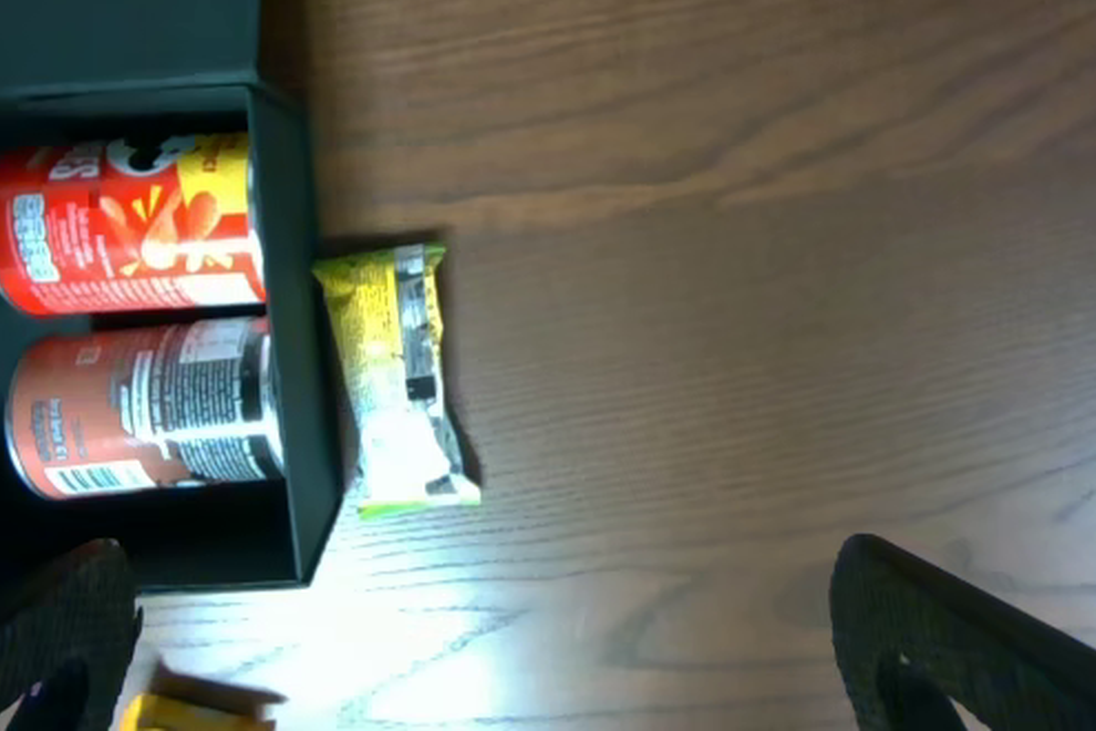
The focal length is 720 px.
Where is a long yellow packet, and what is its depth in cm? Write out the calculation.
Pixel: (377, 284)
Endpoints: (378, 254), (416, 508)
Span in pixels = √((416 − 378)² + (508 − 254)²) = 257 px
Physical span ≈ 11.6 cm
Depth = focal length × physical span ÷ span in pixels = 720 × 11.6 ÷ 257 = 32.5 cm
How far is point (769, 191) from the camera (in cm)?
32.1
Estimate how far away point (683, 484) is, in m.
0.345
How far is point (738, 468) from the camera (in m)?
0.344
